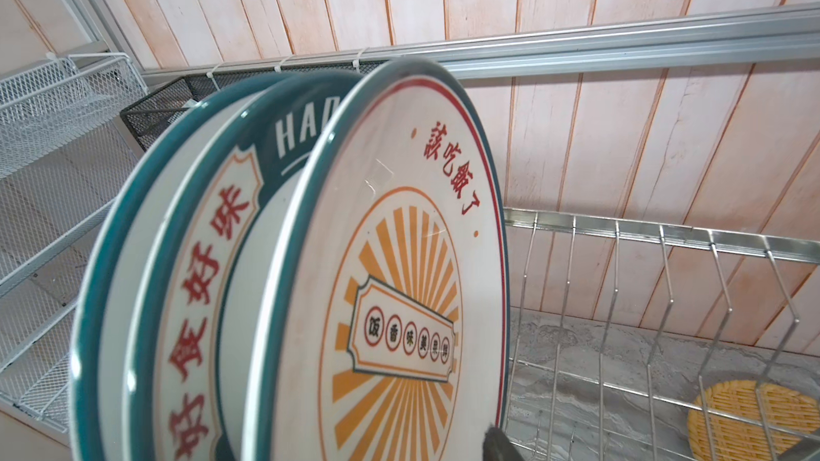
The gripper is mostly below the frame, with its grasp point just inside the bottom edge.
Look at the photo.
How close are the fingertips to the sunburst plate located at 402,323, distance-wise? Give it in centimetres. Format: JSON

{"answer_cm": 4.1}

